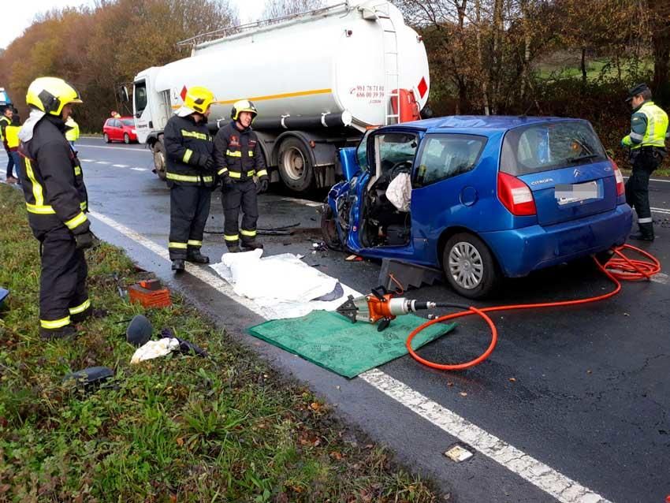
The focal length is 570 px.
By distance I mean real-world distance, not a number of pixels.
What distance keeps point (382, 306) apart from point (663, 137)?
453 centimetres

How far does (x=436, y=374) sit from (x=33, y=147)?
3.17 meters

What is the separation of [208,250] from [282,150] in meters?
4.52

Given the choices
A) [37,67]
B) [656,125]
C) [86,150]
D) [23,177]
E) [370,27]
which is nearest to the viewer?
[23,177]

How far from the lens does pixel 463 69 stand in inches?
623

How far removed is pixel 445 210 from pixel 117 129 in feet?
93.9

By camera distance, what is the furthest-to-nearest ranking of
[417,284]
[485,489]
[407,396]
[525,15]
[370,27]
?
[525,15], [370,27], [417,284], [407,396], [485,489]

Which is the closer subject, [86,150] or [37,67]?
[86,150]

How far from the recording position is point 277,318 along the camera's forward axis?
4.74 meters

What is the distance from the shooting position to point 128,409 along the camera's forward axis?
315 centimetres

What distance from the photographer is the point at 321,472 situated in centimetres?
265

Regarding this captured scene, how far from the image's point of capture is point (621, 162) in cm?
1390

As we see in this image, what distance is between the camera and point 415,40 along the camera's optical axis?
35.2 feet

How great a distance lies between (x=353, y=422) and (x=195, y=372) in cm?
110

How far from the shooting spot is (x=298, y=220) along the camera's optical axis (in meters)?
8.94

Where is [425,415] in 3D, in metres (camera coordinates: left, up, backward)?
(-0.51, -0.93, -3.24)

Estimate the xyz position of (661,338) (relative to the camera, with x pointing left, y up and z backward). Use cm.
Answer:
(-233, -62, -406)

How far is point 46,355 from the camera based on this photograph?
3.92m

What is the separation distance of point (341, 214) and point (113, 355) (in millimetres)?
3286

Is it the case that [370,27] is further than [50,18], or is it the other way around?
[50,18]

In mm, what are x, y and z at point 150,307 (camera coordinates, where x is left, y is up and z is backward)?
(1574, -482, -4863)

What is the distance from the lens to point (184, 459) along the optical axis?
277 centimetres

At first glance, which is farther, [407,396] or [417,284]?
[417,284]
